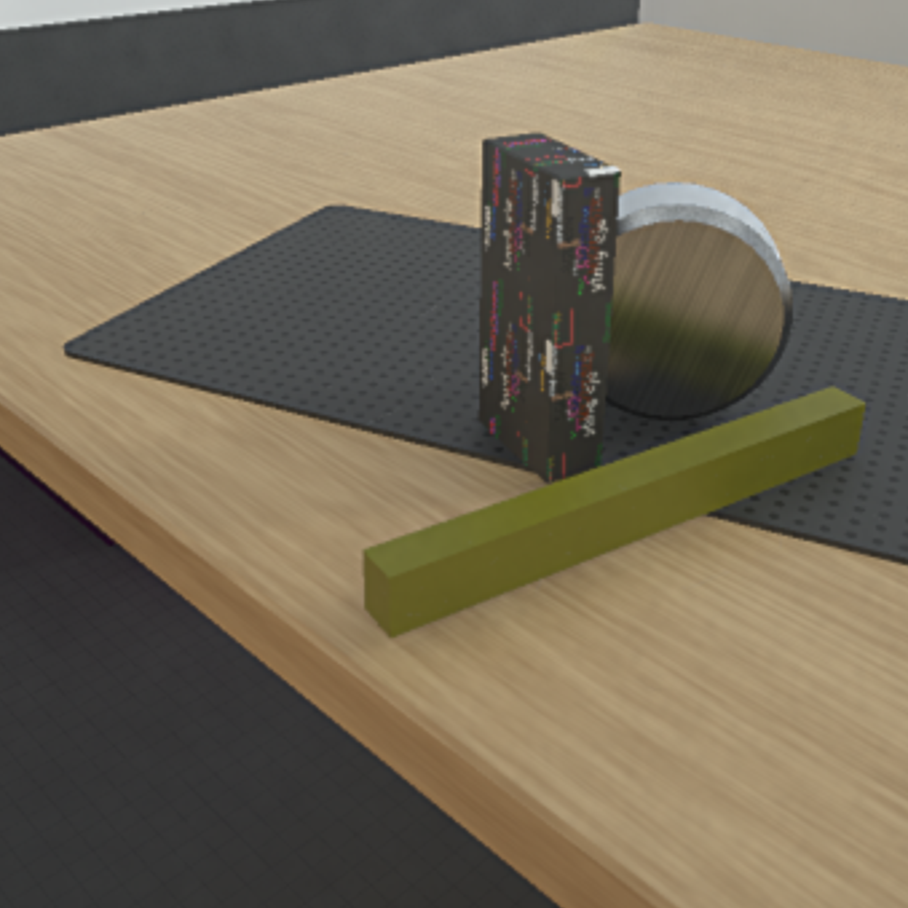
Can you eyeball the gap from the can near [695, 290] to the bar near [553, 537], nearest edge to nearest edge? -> 0.7 in
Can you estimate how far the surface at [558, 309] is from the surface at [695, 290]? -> 2.6 in
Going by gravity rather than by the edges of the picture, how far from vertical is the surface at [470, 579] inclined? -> 0 degrees
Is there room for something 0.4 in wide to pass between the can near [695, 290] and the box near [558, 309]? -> no
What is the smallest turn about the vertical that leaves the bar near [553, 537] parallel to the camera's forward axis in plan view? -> 58 degrees
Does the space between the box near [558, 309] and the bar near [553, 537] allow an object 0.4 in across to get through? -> yes
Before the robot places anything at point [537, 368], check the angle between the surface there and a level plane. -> 90 degrees
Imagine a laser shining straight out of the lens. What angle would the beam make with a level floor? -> 31 degrees
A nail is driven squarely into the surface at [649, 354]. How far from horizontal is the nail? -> 0 degrees
